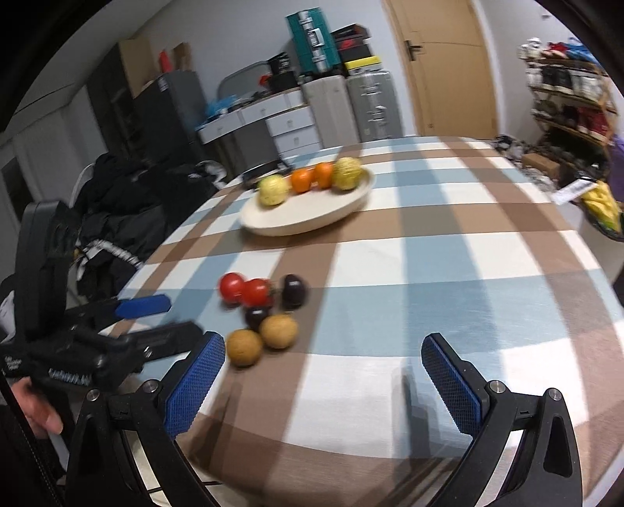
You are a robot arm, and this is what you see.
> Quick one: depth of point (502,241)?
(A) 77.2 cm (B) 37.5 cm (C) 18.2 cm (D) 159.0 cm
C
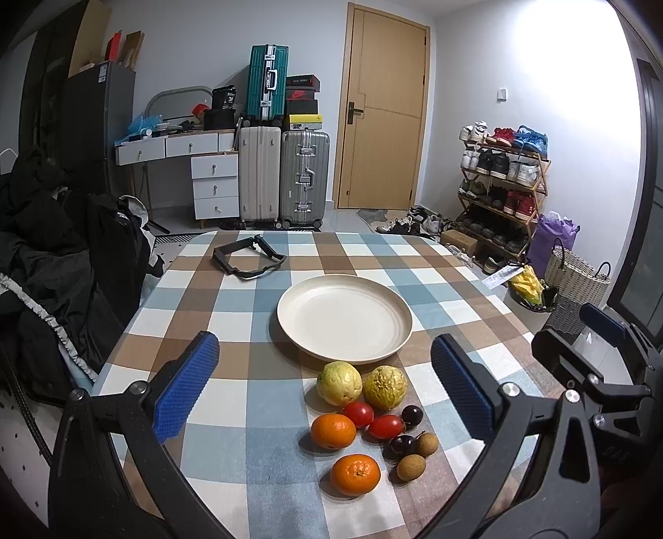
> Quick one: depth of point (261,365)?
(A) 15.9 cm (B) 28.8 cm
B
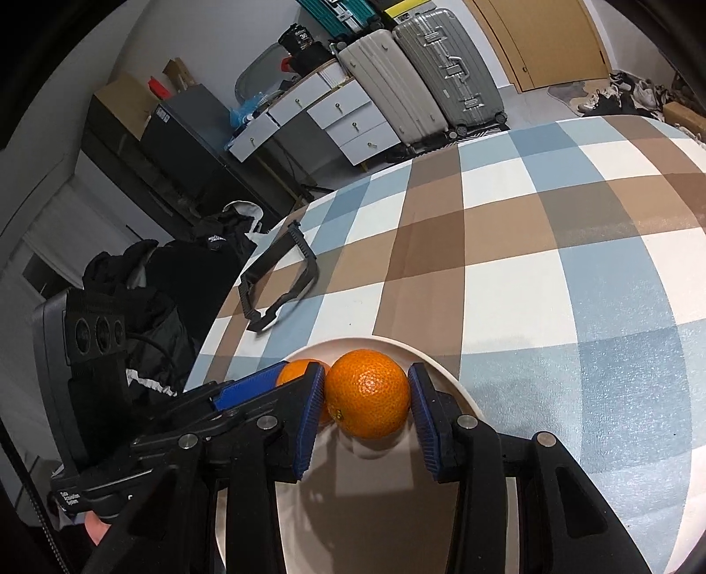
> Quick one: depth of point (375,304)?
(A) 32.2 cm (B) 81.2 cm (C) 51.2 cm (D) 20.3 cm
D
